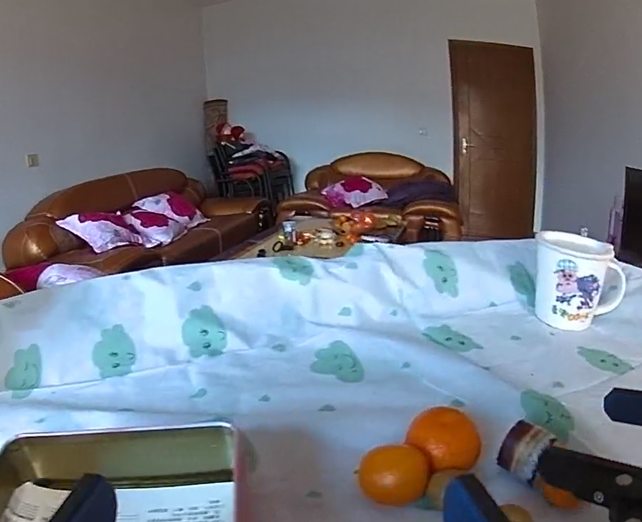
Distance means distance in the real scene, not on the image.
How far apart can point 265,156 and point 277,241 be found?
92.22 inches

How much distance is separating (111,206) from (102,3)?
1895 mm

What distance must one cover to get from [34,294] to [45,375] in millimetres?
105

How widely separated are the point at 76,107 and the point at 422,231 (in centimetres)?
277.4

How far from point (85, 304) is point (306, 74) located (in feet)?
14.588

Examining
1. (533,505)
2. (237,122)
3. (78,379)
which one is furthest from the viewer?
(237,122)

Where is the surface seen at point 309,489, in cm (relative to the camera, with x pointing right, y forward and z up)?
(-0.5, 23.1, -13.1)

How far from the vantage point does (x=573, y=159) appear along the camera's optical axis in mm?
3287

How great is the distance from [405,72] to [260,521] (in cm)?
455.8

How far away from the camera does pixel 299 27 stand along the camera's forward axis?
4.254 meters

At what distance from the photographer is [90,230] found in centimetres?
228.2

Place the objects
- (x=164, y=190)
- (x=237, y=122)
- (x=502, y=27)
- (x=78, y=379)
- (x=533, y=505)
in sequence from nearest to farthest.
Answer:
(x=533, y=505)
(x=78, y=379)
(x=164, y=190)
(x=502, y=27)
(x=237, y=122)

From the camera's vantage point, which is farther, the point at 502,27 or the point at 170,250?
the point at 502,27

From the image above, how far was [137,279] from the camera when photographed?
443mm

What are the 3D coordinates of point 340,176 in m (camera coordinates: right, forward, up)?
(0.194, 4.141, 0.812)

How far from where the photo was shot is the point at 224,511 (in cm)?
20.8

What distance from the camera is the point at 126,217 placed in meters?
2.605

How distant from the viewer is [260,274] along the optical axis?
1.521 feet

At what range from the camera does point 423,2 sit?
3925mm

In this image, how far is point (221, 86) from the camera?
459.8cm

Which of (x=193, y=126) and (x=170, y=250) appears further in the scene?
(x=193, y=126)

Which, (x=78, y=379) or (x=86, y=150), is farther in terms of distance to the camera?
(x=86, y=150)

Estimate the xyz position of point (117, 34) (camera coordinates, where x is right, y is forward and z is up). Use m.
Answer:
(-1.642, 3.176, 2.064)
